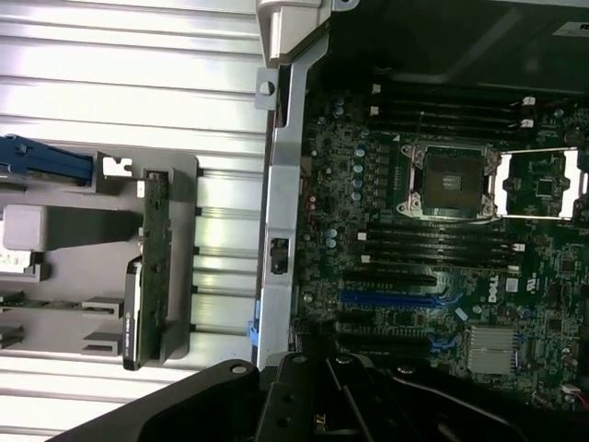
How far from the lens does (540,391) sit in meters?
0.352

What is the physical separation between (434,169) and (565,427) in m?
0.297

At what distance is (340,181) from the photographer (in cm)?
34.6

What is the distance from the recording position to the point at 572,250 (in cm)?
35.0

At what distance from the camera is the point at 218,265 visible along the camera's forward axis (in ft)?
1.206

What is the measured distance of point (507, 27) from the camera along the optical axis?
243 mm

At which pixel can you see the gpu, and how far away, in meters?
(152, 267), 0.302 meters

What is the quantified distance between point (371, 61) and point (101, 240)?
0.277 metres

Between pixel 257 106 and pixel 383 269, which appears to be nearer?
pixel 257 106

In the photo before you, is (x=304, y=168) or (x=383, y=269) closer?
(x=304, y=168)

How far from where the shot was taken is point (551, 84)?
0.326m

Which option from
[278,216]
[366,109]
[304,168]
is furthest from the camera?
[366,109]

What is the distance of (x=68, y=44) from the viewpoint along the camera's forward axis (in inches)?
14.38

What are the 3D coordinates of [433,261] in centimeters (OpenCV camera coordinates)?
(13.5, 3.5, 34.7)

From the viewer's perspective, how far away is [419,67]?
1.044 ft

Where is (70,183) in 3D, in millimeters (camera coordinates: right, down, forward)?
(-194, -36, 311)

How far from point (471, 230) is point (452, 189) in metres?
0.044
